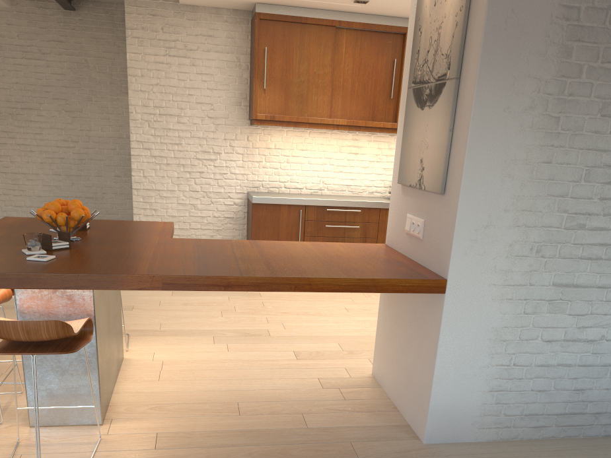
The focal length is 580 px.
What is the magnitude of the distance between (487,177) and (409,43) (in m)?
1.16

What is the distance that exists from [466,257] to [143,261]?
1.58 m

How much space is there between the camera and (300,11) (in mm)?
6496

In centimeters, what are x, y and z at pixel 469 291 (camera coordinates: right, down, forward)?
(82, 31, 288)

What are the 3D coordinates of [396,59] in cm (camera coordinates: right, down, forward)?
(99, -181, 679)

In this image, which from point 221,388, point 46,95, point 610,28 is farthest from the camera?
point 46,95

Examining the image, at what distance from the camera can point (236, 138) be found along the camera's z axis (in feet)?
22.9

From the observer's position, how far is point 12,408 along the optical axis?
3113mm

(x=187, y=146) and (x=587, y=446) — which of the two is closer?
(x=587, y=446)

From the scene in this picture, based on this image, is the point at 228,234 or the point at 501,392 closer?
the point at 501,392

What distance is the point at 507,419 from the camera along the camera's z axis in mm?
3047

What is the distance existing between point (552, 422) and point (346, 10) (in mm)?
4846

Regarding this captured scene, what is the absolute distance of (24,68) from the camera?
7.90m

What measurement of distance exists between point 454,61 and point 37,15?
6666mm

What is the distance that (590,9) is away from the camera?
2.77 meters

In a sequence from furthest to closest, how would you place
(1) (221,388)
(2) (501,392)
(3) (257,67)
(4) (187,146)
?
(4) (187,146), (3) (257,67), (1) (221,388), (2) (501,392)

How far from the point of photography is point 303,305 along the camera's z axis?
18.4 ft

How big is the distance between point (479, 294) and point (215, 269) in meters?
1.32

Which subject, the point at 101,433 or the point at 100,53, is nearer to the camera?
the point at 101,433

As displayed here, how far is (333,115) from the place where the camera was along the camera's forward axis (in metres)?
6.76

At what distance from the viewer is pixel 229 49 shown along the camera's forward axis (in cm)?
683

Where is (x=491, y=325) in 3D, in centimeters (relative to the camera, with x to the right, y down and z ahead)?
(96, 49, 293)

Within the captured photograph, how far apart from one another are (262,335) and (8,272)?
244cm
